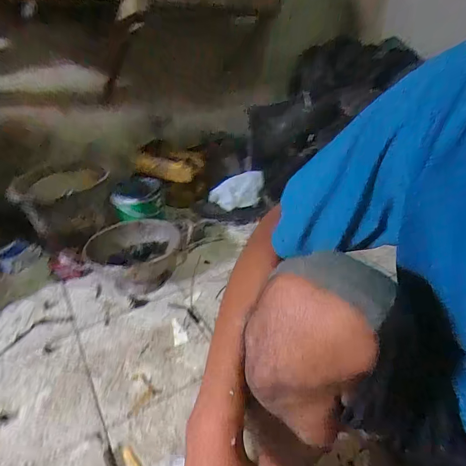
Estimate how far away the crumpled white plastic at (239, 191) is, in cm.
131.3
